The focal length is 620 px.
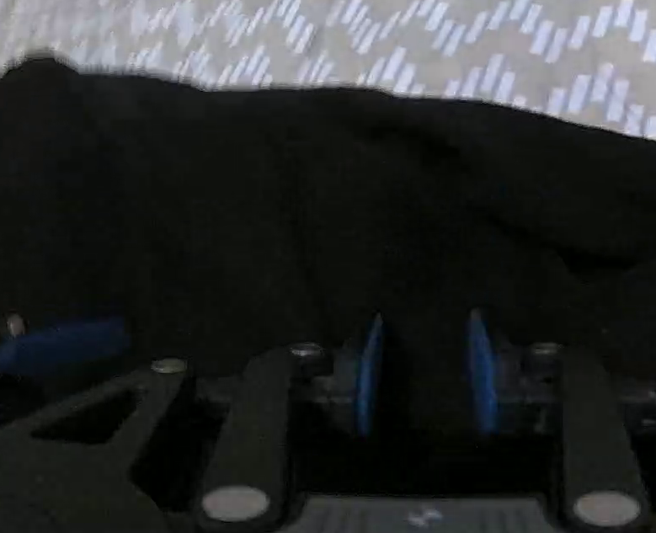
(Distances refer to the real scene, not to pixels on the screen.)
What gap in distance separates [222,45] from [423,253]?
8.18 inches

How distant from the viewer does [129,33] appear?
360mm

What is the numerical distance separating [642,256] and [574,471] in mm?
79

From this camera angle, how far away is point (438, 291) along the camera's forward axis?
0.140m

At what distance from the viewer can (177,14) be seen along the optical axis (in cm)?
34.0

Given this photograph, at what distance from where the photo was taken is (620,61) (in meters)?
0.185

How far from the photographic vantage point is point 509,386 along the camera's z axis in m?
0.096

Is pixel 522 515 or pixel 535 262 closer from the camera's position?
pixel 522 515

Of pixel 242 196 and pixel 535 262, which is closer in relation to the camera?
pixel 535 262

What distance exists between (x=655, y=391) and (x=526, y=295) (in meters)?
0.052

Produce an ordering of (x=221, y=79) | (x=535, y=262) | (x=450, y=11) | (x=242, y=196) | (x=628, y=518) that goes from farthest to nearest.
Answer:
1. (x=221, y=79)
2. (x=450, y=11)
3. (x=242, y=196)
4. (x=535, y=262)
5. (x=628, y=518)

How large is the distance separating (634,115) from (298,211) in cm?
10.8

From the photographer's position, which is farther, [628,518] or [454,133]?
[454,133]

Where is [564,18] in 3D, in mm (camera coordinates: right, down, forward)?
(85, -89, 205)

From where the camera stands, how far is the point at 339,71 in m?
0.252

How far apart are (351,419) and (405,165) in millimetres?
76

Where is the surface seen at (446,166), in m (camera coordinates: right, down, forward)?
(0.029, -0.024, 0.150)

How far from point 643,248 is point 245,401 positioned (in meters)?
0.093

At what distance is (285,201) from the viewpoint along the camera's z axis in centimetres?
16.1

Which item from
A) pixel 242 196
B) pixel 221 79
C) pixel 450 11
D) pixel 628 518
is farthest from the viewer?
pixel 221 79

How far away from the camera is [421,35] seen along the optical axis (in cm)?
23.6

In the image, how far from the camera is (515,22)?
0.215 m

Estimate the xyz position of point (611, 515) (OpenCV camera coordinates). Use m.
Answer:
(0.027, 0.026, 0.055)
